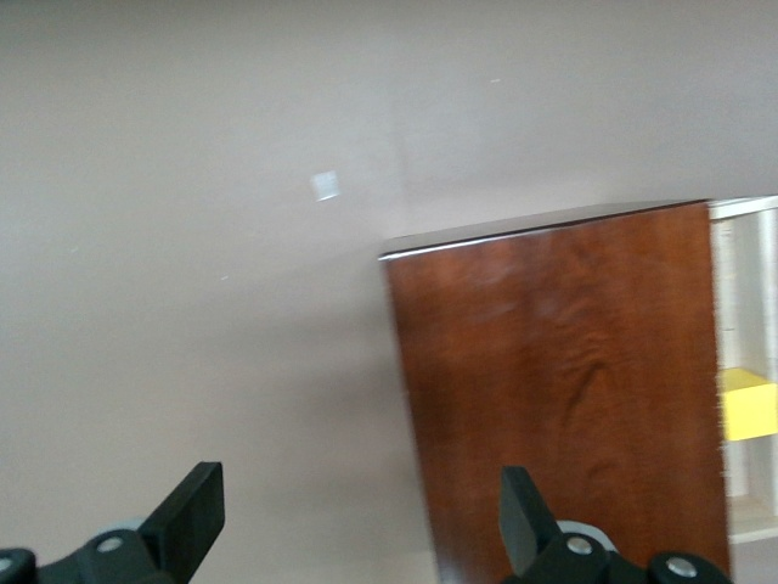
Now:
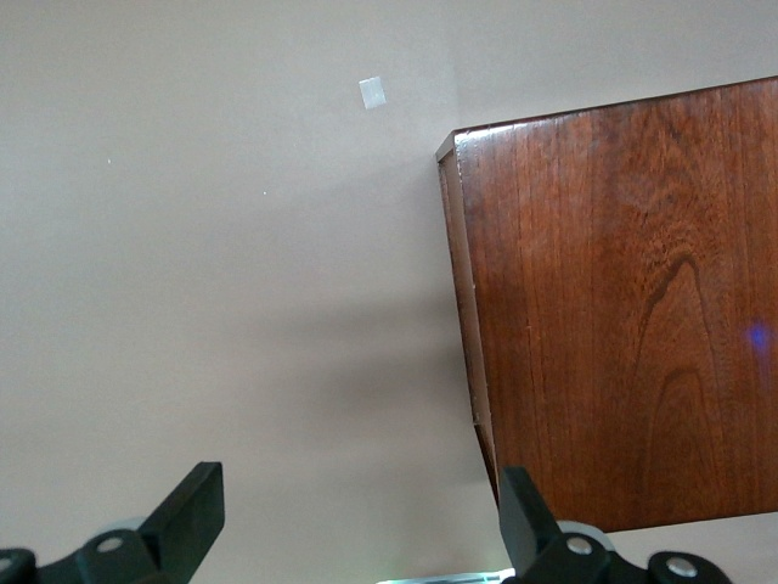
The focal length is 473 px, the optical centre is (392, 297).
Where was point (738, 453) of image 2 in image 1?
[659, 540]
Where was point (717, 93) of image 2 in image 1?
[619, 219]
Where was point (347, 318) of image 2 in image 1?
[304, 394]
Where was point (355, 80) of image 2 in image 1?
[308, 174]
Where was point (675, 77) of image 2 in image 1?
[605, 170]
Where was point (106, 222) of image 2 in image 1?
[70, 305]
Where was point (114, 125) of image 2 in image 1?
[79, 215]
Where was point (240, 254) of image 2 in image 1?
[200, 335]
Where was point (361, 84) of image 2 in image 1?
[314, 178]
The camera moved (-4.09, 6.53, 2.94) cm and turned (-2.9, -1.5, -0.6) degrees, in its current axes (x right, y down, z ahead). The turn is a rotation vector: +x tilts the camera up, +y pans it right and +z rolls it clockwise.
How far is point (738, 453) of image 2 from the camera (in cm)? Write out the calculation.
Same point in image 1: (659, 540)
Lens distortion: small
Corrected for the turn = (659, 540) rotated by (2.9, 1.5, 0.6) degrees = (666, 517)
Shift in x = 666 − 738 = -72 px
Pixels from centre = 666 − 392 = 274 px
Depth = (focal length × move right − pixels from centre × move ahead) ÷ shift = (473 × (-4.09) − 274 × 2.94) ÷ (-72) = (-1934.57 − 805.56) ÷ (-72) = -2740.13 ÷ (-72) = 38.1 cm
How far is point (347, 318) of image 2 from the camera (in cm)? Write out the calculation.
Same point in image 1: (304, 394)
Lens distortion: small
Corrected for the turn = (304, 394) rotated by (2.9, 1.5, 0.6) degrees = (317, 368)
Shift in y = 368 − 318 = 50 px
Pixels from centre = 368 − 297 = 71 px
Depth = (focal length × move down − pixels from centre × move ahead) ÷ shift = (473 × 6.53 − 71 × 2.94) ÷ 50 = (3088.69 − 208.74) ÷ 50 = 2879.95 ÷ 50 = 57.6 cm
